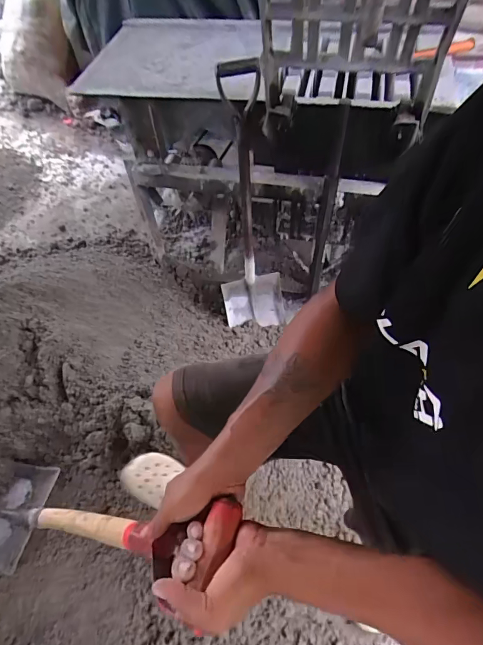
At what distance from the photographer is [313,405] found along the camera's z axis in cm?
42.0

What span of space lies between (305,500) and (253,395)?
86.3 cm

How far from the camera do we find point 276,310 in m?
1.632

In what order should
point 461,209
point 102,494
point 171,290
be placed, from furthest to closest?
point 171,290 > point 102,494 > point 461,209

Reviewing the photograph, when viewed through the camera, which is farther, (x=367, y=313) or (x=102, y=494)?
(x=102, y=494)

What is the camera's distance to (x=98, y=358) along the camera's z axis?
115.5cm

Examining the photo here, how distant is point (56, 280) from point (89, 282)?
11.5 cm

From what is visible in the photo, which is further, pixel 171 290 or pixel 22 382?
pixel 171 290

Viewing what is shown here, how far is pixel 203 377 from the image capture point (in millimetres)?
544

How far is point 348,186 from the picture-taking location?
1.222 meters

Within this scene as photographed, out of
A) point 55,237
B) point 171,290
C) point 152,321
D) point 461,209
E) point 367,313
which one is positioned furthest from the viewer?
point 55,237

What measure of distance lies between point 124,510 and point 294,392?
769mm

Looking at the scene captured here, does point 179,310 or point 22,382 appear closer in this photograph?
point 22,382

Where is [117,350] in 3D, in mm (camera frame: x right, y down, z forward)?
(-382, 88, 1235)

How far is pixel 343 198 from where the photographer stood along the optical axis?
1256mm

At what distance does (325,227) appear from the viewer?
1.388 meters

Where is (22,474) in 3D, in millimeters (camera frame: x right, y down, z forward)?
(-573, 399, 1053)

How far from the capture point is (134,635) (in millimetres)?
1001

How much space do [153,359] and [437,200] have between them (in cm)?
110.4

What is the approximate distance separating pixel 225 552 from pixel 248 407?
0.138 metres

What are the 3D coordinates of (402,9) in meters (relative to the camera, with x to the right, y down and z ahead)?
(0.319, -0.621, 0.796)

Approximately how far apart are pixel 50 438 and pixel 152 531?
0.748 metres

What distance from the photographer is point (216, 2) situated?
189.0 centimetres
